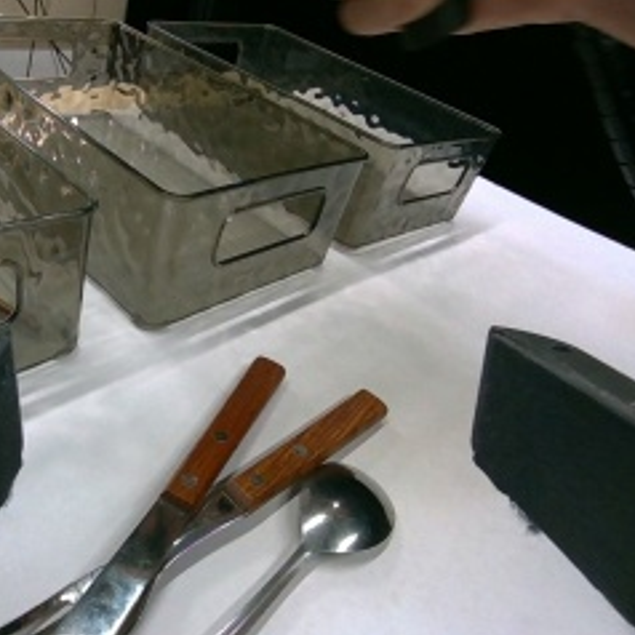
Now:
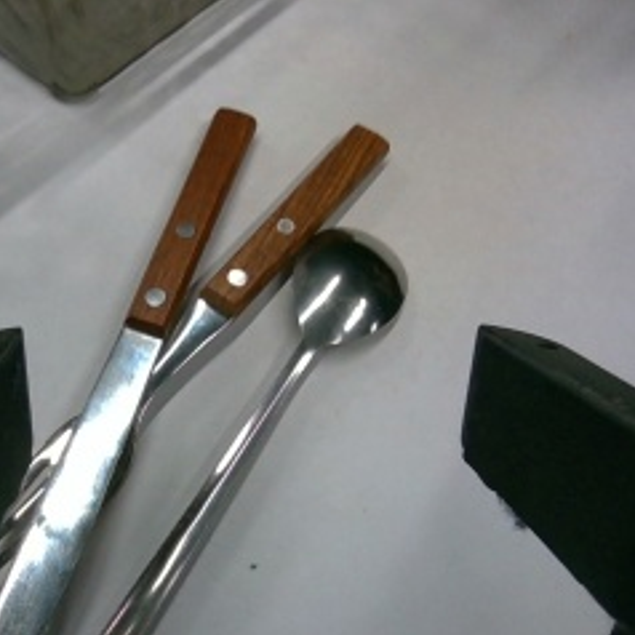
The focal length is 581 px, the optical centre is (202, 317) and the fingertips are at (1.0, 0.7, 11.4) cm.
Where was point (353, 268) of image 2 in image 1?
[351, 495]
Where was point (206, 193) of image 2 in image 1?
[241, 413]
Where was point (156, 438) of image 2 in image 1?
[166, 602]
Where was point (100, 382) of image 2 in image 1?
[130, 538]
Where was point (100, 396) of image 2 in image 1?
[128, 549]
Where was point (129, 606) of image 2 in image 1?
out of view
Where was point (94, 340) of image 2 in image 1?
[131, 507]
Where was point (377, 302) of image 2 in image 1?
[368, 526]
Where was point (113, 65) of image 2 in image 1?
[183, 311]
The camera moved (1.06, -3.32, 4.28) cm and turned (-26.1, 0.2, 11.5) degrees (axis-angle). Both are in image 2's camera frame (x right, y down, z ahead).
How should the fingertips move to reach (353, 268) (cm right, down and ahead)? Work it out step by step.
In image 1: (351, 495)
Lens distortion: small
With the camera's turn undone = (351, 495) rotated by (26.1, -0.2, -11.5) degrees = (351, 194)
Parallax in y = 194 - 268 = -74 px
Pixels from centre = 194 - 317 = -123 px
Depth = (focal length * move down - pixels from centre * move ahead) / parallax = (581 * (-3.32) - (-123) * 4.28) / (-74) = (-1928.92 - (-526.44)) / (-74) = -1402.48 / (-74) = 19.0 cm
Right of the camera = (x - centre x) * depth / focal length = (353 - 202) * 19.0 / 581 = 4.9 cm
Down from the camera = (y - centre y) * depth / focal length = (268 - 317) * 19.0 / 581 = -1.6 cm
From the fingertips = (right, down, depth) - fingertips = (4.9, -1.6, 19.0) - (1.0, 0.7, 11.4) = (3.9, -2.3, 7.6) cm
Would the fingertips close on that exact spot? no
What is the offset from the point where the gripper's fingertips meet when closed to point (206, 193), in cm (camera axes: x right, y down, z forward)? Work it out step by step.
In image 1: (241, 413)
Lens distortion: small
With the camera's turn undone = (241, 413) rotated by (26.1, -0.2, -11.5) degrees = (232, 134)
Parallax in y = 134 - 193 = -59 px
Pixels from centre = 134 - 317 = -183 px
Depth = (focal length * move down - pixels from centre * move ahead) / parallax = (581 * (-3.32) - (-183) * 4.28) / (-59) = (-1928.92 - (-783.24)) / (-59) = -1145.68 / (-59) = 19.4 cm
Right of the camera = (x - centre x) * depth / focal length = (206 - 202) * 19.4 / 581 = 0.1 cm
Down from the camera = (y - centre y) * depth / focal length = (193 - 317) * 19.4 / 581 = -4.1 cm
From the fingertips = (right, down, depth) - fingertips = (0.1, -4.1, 19.4) - (1.0, 0.7, 11.4) = (-0.9, -4.8, 8.0) cm
Would the fingertips close on that exact spot? no
